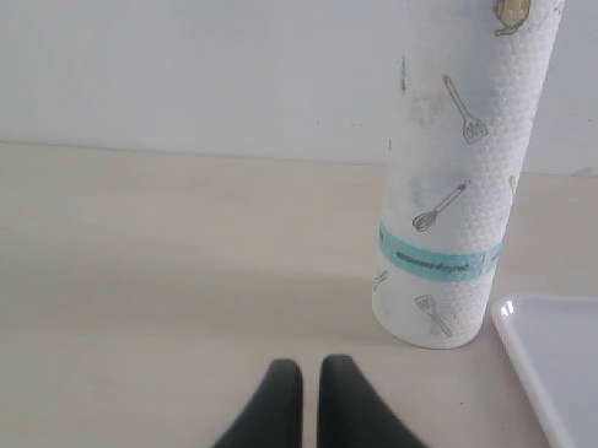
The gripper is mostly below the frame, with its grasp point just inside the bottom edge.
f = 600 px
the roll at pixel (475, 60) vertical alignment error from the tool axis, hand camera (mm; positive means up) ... +62
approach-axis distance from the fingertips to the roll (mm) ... 229
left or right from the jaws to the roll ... right
